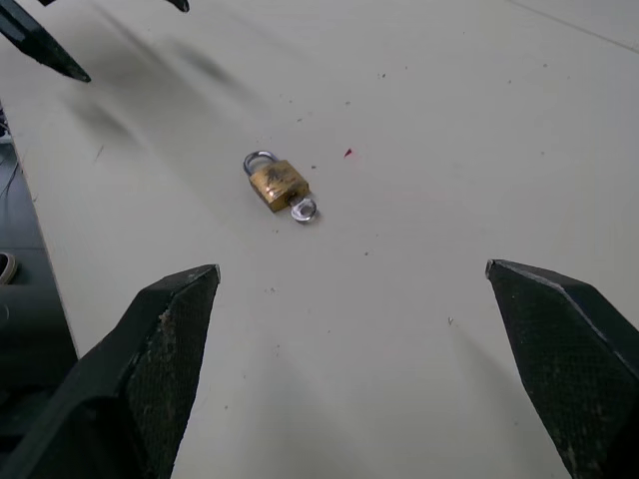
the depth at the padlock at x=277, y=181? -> 195 millimeters
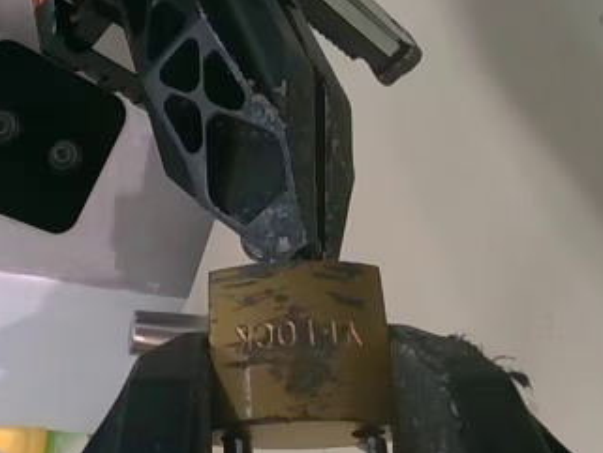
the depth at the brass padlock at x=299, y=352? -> 92 millimeters
